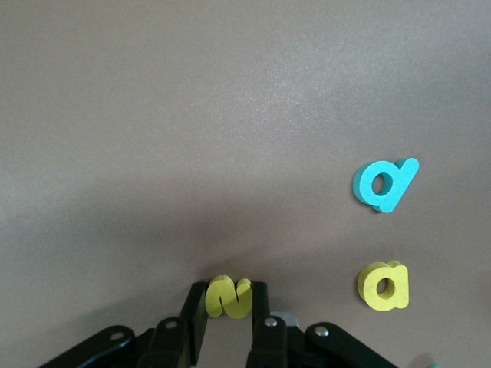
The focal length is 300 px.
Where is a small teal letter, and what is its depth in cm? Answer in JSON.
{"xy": [397, 175], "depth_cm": 15.1}
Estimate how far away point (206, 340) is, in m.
0.160
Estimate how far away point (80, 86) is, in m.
0.144
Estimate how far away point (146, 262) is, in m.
0.154
